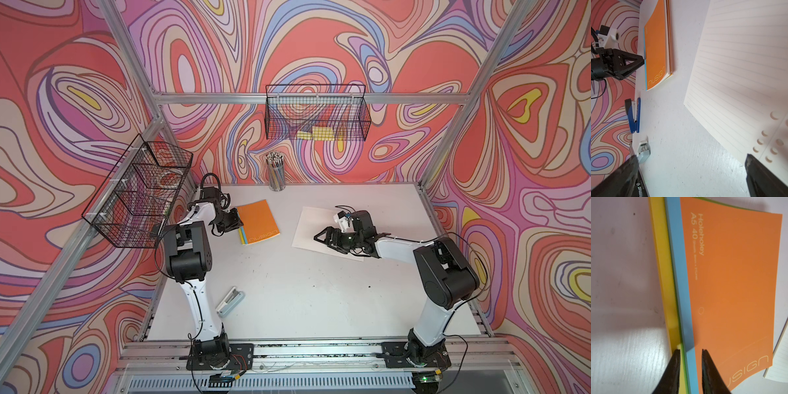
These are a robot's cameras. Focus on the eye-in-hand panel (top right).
If the hand keeps moving straight where it points, how far until the fingertips are level with the notebook at column 656, row 51? Answer in centimeters.
About 27.4 centimeters.
How much should the hand move in the plane at right angles to the fingers to point right at the notebook at column 656, row 51? Answer in centimeters.
Left 10.9 centimeters, up 6.0 centimeters.
Report fingertip-to-white stapler at column 643, row 151 range. Answer in centimeters.
About 35.6 centimeters.
